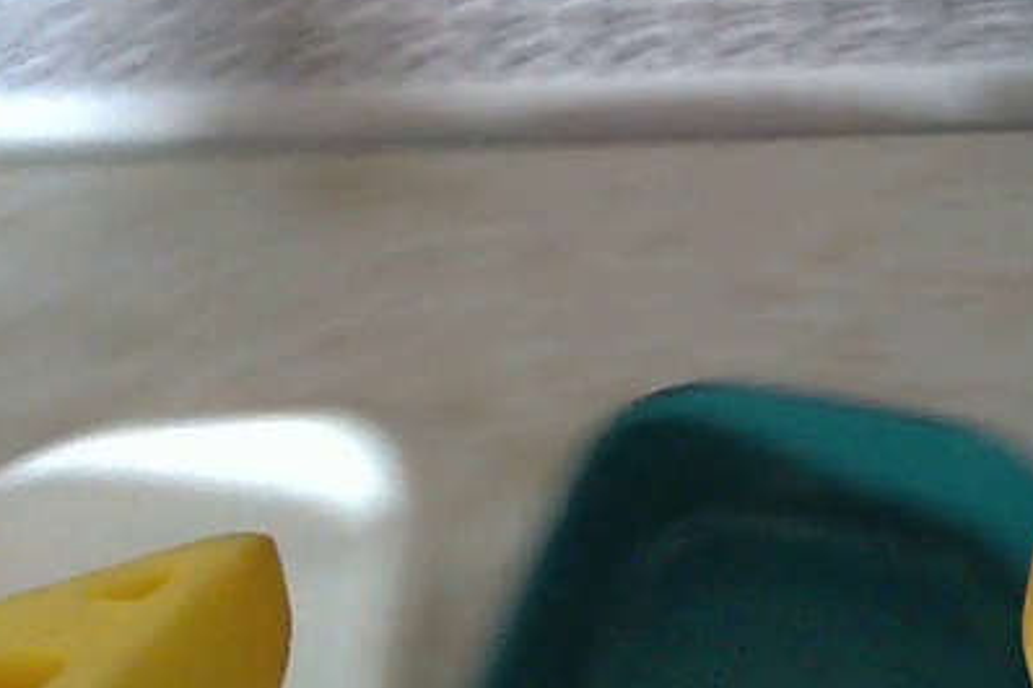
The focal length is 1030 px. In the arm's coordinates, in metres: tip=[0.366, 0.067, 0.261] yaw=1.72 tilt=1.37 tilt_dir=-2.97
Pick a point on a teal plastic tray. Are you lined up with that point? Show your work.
Teal plastic tray: pixel (782, 606)
Where the gripper would land if it went straight down: below the image
Gap right in the image ≈ 0.018 m
Gap up in the image ≈ 0.142 m
Image right, in the arm's axes = (cos(yaw), sin(yaw)) = (cos(1.72), sin(1.72)) = (-0.149, 0.989)
Image up, in the arm's axes = (-sin(yaw), cos(yaw)) = (-0.989, -0.149)
Move = gap right × image right + gap up × image up = 0.018 × (-0.149, 0.989) + 0.142 × (-0.989, -0.149) = (-0.143, -0.003) m
Target = tip + move = (0.366, 0.067) + (-0.143, -0.003) = (0.223, 0.064) m
Length of the move = √((-0.143)² + (-0.003)²) = 0.143 m
Lined up (within 0.02 m)? 0.143 ≥ 0.02, so no
